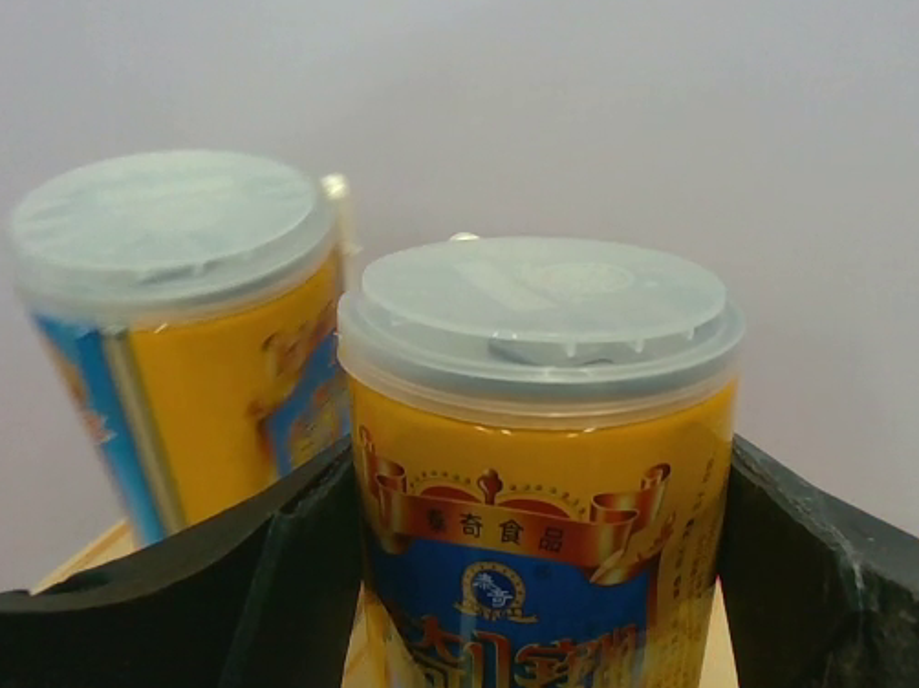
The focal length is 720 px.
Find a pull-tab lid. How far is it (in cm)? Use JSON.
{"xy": [134, 235], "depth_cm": 14.6}
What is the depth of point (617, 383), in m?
0.090
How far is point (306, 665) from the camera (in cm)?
10.4
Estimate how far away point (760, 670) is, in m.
0.116
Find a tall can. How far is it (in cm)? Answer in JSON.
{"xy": [180, 271], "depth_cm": 14.0}
